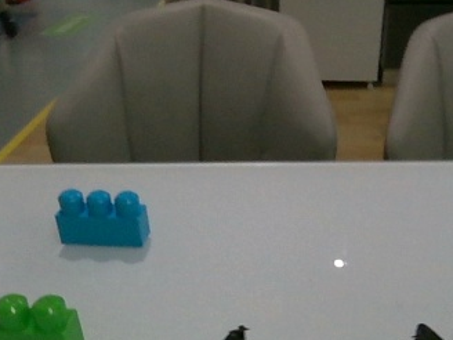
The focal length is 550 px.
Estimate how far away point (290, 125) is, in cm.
89.6
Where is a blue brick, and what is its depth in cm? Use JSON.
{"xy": [94, 221], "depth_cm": 60.4}
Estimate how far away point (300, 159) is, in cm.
89.2
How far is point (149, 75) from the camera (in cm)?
95.9
